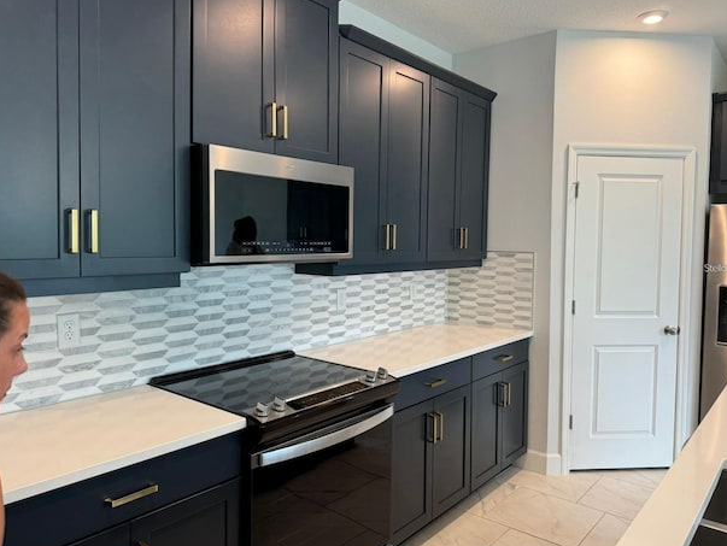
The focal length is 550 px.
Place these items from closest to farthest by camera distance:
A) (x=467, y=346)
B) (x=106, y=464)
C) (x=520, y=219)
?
(x=106, y=464) → (x=467, y=346) → (x=520, y=219)

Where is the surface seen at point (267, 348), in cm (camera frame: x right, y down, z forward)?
(-45, 36, 259)

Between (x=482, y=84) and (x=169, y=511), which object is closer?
(x=169, y=511)

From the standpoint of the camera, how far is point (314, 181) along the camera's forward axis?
2.24 m

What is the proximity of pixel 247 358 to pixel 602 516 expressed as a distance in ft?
6.80

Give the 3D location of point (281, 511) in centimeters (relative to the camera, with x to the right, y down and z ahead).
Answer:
(-27, 79, 183)

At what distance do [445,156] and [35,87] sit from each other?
222 centimetres

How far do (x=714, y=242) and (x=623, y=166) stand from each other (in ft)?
2.32

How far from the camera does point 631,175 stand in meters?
3.37

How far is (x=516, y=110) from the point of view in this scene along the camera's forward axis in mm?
3557

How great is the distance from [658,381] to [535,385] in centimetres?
74

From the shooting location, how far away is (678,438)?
346 centimetres

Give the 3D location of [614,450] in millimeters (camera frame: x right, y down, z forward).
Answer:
(1581, 1117, 3492)

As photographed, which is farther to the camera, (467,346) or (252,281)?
(467,346)

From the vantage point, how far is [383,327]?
3322 millimetres

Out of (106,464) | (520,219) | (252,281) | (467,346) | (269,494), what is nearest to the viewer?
(106,464)

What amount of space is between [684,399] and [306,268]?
2.53m

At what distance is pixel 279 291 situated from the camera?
2640 mm

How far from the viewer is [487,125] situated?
363 centimetres

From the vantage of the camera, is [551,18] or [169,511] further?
[551,18]

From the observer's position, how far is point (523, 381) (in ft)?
11.6

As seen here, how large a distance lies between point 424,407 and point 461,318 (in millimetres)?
1326

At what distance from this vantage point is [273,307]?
261 cm
